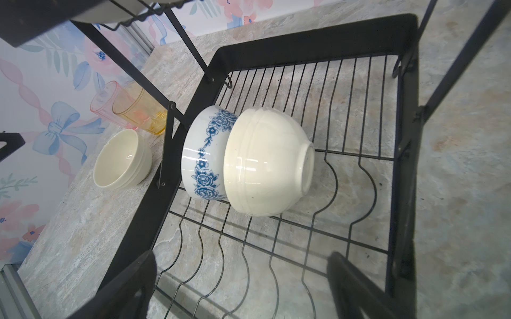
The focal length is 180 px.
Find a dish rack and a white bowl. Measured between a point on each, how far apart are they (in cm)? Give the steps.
Dish rack: pixel (378, 40), depth: about 23.3 cm
White bowl: pixel (268, 158), depth: about 14.4 cm
Difference in the image plane: about 21.5 cm
Depth difference = 23.3 - 14.4 = 8.9 cm
Straight-line distance = sqrt(difference in the image plane^2 + depth difference^2) = sqrt(21.5^2 + 8.9^2) = 23.3 cm
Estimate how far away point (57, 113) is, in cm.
50.0
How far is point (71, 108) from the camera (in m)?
0.526
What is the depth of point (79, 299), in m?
0.314
